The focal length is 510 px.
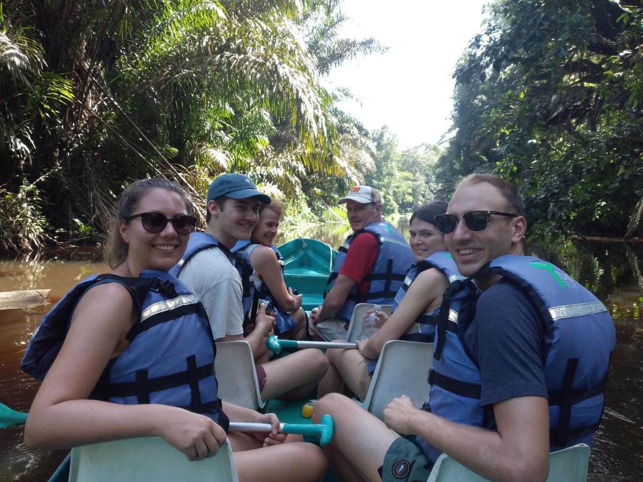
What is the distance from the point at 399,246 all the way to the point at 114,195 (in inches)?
358

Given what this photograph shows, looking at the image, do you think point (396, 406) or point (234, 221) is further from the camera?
point (234, 221)

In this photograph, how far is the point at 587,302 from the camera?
1416 millimetres

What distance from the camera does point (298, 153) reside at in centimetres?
1934

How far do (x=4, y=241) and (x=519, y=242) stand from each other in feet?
31.9

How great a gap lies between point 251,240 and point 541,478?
259 centimetres

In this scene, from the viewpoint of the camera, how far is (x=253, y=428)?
1844mm

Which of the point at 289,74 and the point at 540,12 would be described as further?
the point at 289,74

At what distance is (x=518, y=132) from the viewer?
8.07 metres

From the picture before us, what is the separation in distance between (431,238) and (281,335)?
129 centimetres

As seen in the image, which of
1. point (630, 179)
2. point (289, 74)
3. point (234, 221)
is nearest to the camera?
point (234, 221)

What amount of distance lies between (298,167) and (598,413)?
18.2 m

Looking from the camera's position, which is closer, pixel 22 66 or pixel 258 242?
pixel 258 242

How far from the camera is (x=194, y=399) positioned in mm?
1525

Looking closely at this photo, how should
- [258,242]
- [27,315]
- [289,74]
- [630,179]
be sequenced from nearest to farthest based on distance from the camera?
[258,242] < [27,315] < [630,179] < [289,74]

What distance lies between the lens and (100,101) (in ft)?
34.8

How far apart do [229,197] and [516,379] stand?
1.76 meters

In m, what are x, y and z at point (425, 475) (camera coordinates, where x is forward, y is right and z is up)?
(1.51, 0.31, -0.69)

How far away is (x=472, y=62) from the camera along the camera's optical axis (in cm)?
860

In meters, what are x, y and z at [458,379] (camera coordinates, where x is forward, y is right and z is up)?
(1.49, 0.40, -0.40)

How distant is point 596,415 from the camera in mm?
1429

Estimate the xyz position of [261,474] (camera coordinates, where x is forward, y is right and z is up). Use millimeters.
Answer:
(1629, -191, -740)

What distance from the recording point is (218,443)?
1342 millimetres
